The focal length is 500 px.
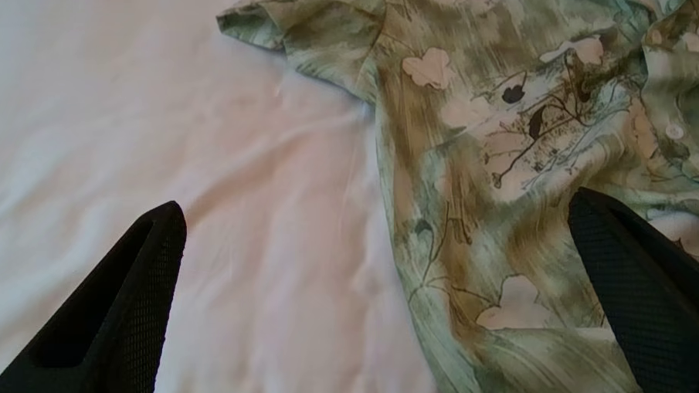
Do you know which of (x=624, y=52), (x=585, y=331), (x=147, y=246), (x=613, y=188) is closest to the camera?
(x=147, y=246)

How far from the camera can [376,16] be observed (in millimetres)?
416

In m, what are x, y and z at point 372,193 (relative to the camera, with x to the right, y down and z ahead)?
(0.015, -0.002, 0.342)

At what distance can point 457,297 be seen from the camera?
295mm

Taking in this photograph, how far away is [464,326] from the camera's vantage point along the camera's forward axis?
28.2 centimetres

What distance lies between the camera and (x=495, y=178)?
1.121ft

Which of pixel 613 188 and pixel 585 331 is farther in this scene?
pixel 613 188

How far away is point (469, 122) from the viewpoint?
0.373 m

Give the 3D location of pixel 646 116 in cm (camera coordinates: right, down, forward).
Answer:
(21.5, -5.7, 37.8)

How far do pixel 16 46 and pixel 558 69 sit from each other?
427mm

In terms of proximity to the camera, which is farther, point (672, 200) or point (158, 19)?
point (158, 19)

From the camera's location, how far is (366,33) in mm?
404

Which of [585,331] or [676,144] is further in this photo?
[676,144]

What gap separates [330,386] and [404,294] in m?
0.070

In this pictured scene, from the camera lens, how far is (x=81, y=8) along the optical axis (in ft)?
1.439

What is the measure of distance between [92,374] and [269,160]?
0.288m

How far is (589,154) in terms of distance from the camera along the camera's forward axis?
1.070 feet

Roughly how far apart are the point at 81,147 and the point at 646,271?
1.194ft

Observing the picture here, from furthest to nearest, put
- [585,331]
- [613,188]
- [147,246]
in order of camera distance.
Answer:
[613,188] → [585,331] → [147,246]

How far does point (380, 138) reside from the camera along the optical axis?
0.345 m

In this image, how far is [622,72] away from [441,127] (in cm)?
15.6

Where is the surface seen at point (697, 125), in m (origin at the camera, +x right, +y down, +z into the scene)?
(0.251, -0.051, 0.376)

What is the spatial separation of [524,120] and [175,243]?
29.1cm
